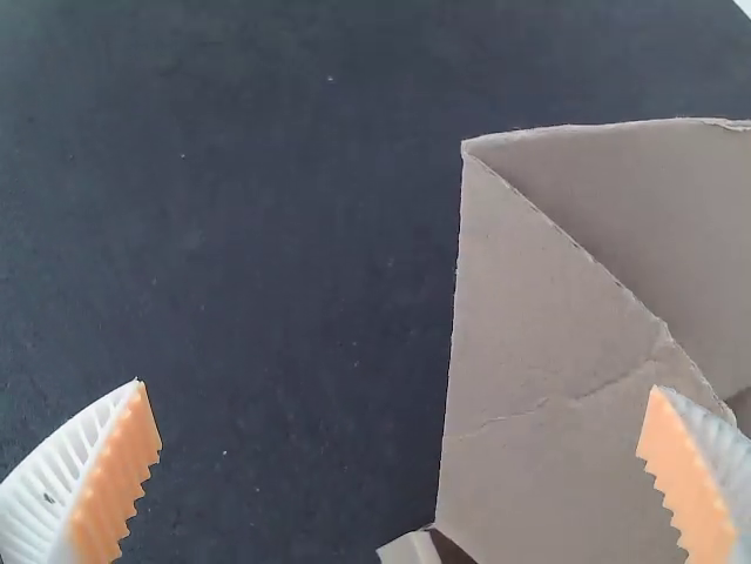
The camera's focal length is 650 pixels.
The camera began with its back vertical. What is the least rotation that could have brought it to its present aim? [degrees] about 61°
